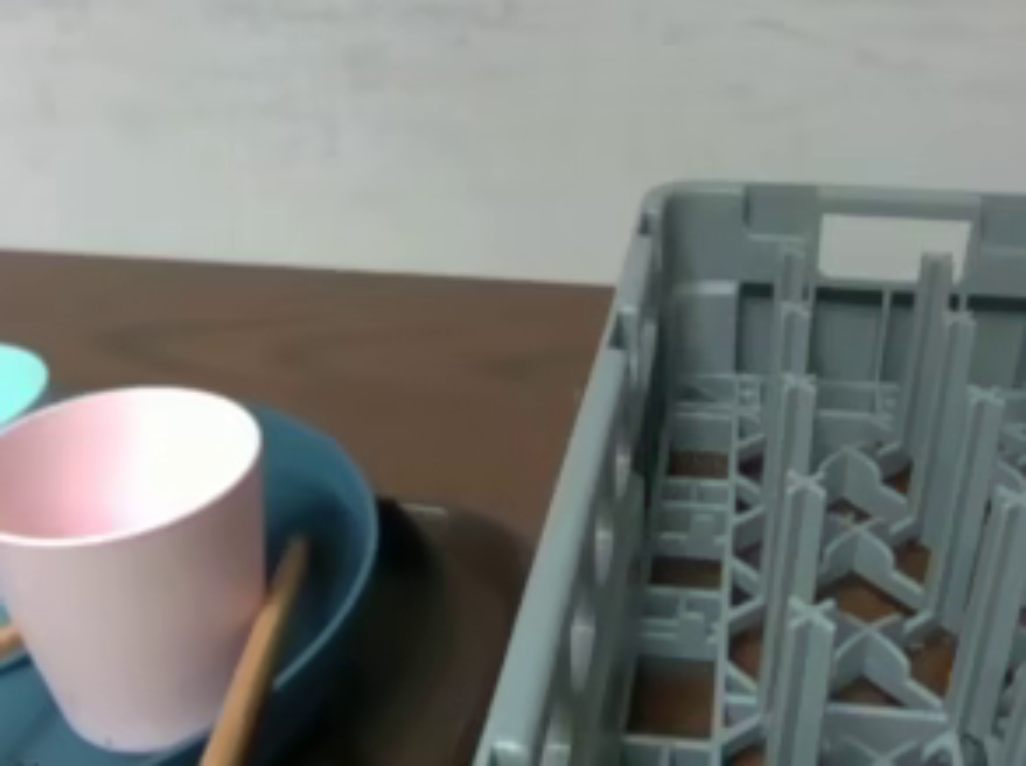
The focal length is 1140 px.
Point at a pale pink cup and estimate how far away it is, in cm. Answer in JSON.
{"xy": [106, 491], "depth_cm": 32.8}
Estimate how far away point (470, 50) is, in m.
0.574
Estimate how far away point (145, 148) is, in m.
0.626
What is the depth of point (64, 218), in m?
0.655
